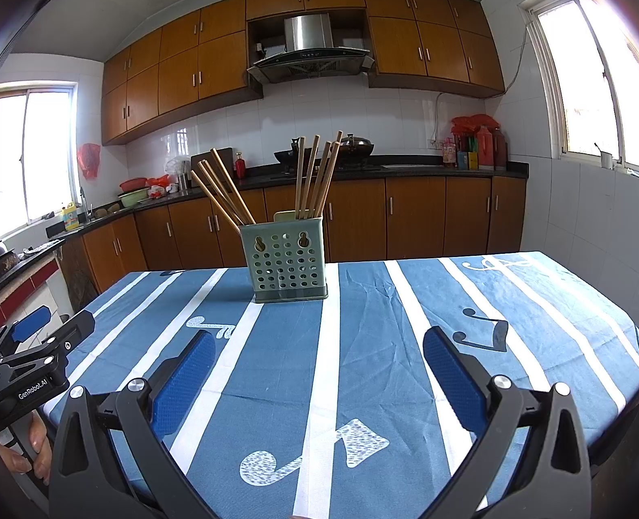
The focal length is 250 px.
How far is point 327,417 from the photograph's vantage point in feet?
0.684

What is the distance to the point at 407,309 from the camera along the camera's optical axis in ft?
1.194

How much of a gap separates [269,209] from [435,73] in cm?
153.8

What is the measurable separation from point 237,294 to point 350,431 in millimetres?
334

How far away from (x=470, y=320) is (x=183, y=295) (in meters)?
0.523

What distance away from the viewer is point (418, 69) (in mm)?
1269

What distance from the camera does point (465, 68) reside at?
1211mm

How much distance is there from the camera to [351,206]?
1487mm

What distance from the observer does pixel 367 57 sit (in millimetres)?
1254

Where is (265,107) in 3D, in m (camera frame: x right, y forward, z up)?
(-0.441, 1.755, 1.252)

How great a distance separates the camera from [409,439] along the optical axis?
17.3 centimetres

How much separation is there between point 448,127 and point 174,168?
244.0 centimetres

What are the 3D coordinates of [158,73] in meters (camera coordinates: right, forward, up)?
(-1.319, 1.291, 1.516)

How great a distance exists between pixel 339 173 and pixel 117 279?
67.16 inches

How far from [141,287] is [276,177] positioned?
1218mm

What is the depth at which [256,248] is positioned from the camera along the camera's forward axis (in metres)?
0.383

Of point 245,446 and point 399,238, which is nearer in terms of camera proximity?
point 245,446

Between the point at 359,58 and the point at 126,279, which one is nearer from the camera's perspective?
the point at 126,279

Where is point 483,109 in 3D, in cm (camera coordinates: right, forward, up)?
(148.3, 160.2, 136.1)

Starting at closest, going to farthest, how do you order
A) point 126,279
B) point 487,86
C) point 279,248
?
point 279,248, point 126,279, point 487,86

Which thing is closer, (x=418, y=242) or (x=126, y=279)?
(x=126, y=279)

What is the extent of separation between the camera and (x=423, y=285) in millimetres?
427

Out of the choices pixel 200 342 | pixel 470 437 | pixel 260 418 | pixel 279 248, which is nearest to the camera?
pixel 200 342
